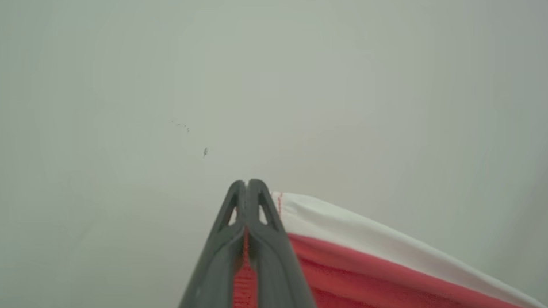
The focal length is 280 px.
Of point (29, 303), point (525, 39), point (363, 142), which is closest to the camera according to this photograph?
point (29, 303)

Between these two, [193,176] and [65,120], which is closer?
[65,120]

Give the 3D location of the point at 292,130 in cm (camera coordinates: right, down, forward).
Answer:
(2.4, -3.1, 38.0)

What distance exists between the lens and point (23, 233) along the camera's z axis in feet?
0.890

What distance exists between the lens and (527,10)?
0.535 meters

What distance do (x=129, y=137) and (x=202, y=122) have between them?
0.085 metres

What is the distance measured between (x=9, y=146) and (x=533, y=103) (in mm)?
834

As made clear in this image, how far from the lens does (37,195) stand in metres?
0.273

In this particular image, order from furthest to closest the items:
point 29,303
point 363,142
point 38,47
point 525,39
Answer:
1. point 525,39
2. point 363,142
3. point 29,303
4. point 38,47

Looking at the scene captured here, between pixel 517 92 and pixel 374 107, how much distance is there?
0.333m

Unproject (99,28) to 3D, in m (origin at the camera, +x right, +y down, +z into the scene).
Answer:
(-0.177, -0.129, 0.276)

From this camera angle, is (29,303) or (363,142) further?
(363,142)

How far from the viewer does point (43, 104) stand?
26.5 cm

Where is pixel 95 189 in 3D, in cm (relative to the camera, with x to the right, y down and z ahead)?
(-20.4, 4.0, 29.6)

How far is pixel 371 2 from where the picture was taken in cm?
37.7

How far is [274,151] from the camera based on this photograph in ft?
1.229

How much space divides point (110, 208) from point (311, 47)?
0.313 meters

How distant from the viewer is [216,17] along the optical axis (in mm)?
318

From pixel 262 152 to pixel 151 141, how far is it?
139 millimetres

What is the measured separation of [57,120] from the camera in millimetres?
272

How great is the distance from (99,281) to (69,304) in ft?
0.157

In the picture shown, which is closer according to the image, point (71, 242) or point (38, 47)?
point (38, 47)

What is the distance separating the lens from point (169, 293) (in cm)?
35.2
